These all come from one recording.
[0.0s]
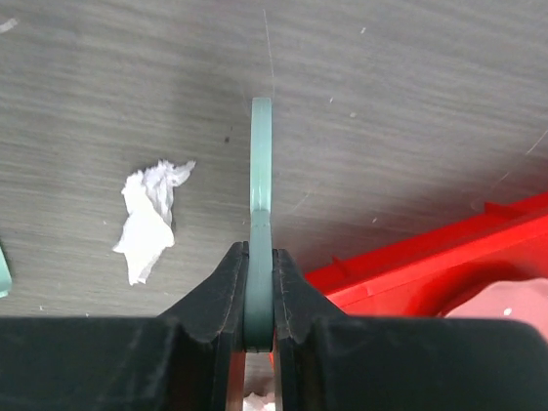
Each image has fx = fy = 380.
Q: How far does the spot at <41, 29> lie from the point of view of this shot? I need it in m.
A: 0.255 m.
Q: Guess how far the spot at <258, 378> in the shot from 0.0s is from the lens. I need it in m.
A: 0.338 m.
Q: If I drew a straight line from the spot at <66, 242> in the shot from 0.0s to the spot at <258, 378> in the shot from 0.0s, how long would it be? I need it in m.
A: 0.198 m.
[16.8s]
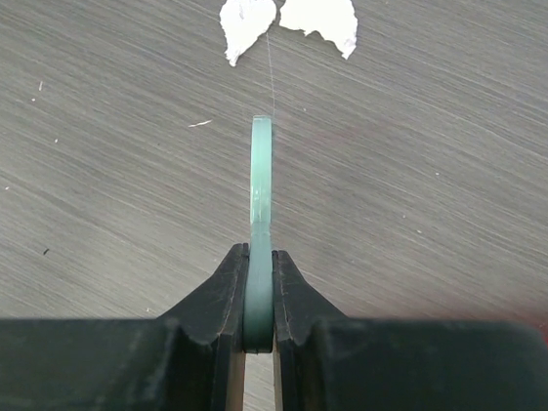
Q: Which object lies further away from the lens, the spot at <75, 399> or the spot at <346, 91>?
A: The spot at <346, 91>.
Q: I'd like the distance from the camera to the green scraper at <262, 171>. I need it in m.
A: 0.137 m.
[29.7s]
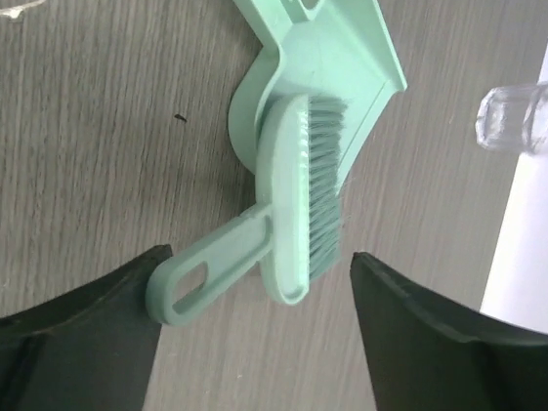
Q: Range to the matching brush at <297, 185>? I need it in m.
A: 0.207 m.
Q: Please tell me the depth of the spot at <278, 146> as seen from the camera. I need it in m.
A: 0.196 m.
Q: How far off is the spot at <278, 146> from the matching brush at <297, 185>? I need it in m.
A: 0.024 m.
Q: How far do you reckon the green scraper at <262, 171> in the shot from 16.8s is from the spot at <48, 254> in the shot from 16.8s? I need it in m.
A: 0.353 m.
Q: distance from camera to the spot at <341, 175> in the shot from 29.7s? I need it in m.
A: 0.288 m.
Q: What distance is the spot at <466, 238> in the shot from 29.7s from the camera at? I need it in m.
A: 0.474 m.
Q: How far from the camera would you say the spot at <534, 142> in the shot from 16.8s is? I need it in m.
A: 0.402 m.
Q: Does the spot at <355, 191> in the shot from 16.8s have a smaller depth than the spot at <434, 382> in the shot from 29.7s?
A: No.
